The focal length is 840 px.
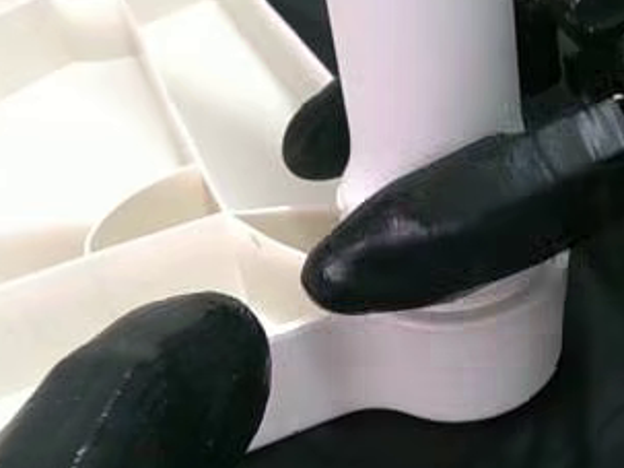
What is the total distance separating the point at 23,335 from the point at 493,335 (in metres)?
0.104

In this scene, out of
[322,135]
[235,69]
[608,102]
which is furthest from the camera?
[235,69]

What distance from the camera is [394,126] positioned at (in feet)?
0.538

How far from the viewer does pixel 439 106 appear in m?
0.159

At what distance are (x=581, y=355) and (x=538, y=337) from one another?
2.3cm

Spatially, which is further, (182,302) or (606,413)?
(606,413)

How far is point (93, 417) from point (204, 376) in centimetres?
1.6

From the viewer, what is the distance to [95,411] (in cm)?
7.1

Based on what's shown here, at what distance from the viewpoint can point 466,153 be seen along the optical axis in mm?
159

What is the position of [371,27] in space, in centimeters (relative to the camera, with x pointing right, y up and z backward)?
(1.1, 3.8, -15.7)

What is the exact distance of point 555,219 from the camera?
0.153m

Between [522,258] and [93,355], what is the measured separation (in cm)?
9.9

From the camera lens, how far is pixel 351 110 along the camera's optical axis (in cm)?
17.2

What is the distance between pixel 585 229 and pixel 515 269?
0.015 metres

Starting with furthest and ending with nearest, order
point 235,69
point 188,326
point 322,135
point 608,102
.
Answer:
point 235,69
point 322,135
point 608,102
point 188,326

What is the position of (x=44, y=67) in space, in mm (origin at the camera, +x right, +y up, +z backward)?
(-110, 69, -373)

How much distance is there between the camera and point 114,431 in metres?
0.070

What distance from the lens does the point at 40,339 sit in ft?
0.649

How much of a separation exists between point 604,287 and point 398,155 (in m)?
0.089

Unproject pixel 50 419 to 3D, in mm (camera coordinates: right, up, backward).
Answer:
(-21, -15, -70)

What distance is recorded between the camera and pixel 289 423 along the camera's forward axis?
0.199m

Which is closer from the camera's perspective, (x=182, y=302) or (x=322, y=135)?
(x=182, y=302)

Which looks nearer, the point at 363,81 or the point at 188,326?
the point at 188,326
